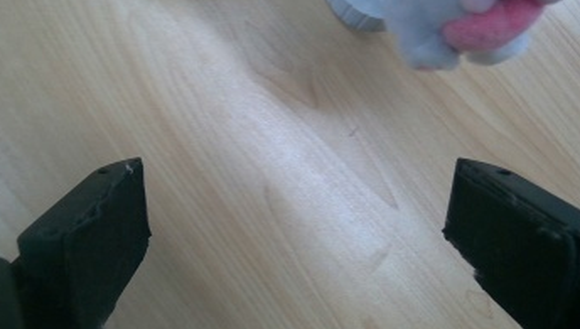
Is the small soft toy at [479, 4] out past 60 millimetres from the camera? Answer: Yes
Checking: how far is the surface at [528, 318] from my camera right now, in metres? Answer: Estimated at 0.075 metres.
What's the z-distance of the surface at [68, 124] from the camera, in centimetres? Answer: About 18.0 centimetres.
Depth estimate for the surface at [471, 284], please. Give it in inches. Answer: 8.6 inches.
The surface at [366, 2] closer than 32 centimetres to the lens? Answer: Yes
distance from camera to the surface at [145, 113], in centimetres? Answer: About 18.8 centimetres.
